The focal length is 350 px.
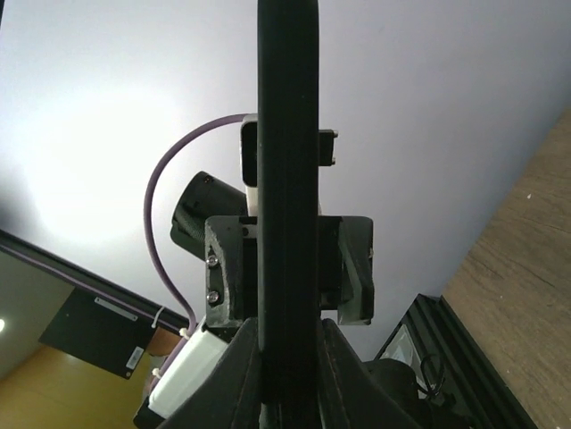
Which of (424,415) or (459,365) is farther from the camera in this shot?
(459,365)

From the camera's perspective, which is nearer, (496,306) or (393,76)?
(496,306)

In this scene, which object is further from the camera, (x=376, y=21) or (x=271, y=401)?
(x=376, y=21)

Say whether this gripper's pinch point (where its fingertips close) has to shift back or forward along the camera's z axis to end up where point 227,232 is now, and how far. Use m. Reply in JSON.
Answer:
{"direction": "forward", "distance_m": 0.101}

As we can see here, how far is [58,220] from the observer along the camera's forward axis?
72.1 centimetres

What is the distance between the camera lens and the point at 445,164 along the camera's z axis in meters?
0.617

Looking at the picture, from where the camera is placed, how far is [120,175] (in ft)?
2.219

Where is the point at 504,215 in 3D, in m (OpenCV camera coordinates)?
(0.342, 0.002, 0.534)

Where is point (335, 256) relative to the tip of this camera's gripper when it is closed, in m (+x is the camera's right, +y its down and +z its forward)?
(0.031, -0.008, 0.124)

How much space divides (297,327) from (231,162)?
59.3 cm

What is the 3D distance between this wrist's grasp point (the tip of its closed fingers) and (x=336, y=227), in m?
0.125

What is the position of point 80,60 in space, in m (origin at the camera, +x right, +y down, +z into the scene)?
(-0.364, -0.276, 0.618)

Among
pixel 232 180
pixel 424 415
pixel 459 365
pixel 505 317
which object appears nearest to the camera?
pixel 424 415

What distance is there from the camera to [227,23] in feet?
1.896

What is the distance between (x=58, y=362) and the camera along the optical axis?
10.337ft

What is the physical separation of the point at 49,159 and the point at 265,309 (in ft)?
2.534

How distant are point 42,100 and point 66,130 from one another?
0.067 meters

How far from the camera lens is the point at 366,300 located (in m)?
0.150

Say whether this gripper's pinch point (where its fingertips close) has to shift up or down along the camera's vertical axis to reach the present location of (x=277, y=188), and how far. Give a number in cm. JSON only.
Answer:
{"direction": "up", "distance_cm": 4.0}

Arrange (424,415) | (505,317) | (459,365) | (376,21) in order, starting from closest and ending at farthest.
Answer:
(424,415)
(505,317)
(459,365)
(376,21)

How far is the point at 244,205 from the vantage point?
0.989ft

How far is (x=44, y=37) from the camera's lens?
24.13 inches

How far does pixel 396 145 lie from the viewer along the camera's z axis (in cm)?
61.5

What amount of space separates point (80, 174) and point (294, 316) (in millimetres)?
740

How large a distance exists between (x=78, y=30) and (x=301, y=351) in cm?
73.3

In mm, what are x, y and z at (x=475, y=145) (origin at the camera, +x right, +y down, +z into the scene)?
(333, -120, 602)

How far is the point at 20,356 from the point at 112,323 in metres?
3.163
